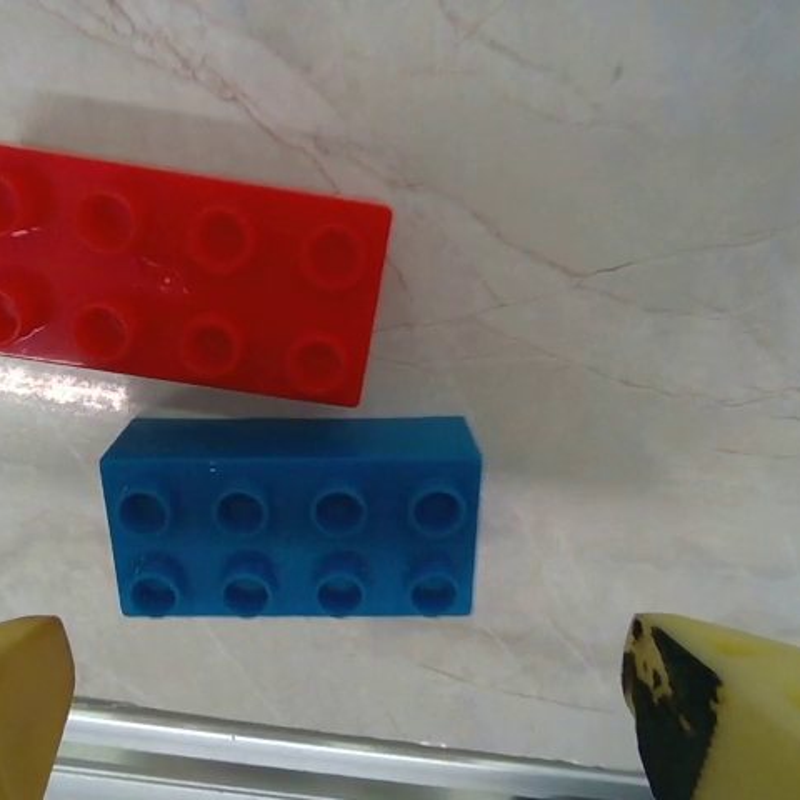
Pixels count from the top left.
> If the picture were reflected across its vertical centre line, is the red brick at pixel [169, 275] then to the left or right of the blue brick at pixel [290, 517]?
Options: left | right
right
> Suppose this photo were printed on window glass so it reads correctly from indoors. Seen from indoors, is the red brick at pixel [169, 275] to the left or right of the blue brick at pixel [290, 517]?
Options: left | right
left
